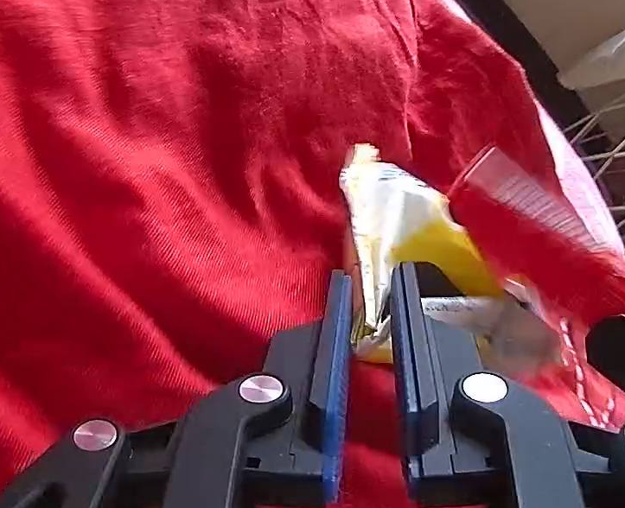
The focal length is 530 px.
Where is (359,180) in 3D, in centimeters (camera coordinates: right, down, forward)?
(1.3, -2.1, 15.1)

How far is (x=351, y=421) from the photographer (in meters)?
0.138

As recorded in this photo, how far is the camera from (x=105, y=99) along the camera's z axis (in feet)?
0.404

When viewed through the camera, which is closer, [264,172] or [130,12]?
[130,12]

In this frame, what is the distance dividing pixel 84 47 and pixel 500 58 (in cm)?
15.2

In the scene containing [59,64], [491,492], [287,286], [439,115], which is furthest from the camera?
[439,115]

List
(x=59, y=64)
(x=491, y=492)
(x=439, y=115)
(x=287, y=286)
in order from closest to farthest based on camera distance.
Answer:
(x=491, y=492) < (x=59, y=64) < (x=287, y=286) < (x=439, y=115)

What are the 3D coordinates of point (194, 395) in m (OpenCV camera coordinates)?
(-0.025, 0.031, 0.111)

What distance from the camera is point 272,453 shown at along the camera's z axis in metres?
0.074

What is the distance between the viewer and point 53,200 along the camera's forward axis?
109 millimetres

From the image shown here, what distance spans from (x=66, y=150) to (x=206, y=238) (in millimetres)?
39

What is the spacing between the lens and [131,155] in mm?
123

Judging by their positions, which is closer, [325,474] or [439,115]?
[325,474]

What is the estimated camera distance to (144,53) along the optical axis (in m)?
0.132

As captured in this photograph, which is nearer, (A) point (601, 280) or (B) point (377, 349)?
(B) point (377, 349)

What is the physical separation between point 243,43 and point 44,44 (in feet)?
0.205

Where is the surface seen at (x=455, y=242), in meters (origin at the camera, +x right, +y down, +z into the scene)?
(0.040, -0.003, 0.145)

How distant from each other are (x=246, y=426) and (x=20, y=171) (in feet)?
0.238

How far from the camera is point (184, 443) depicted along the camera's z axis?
70 mm

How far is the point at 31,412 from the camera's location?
9.4 cm

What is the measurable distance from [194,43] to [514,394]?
0.409 feet

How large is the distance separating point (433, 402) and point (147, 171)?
3.37 inches

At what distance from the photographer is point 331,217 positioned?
16.2cm
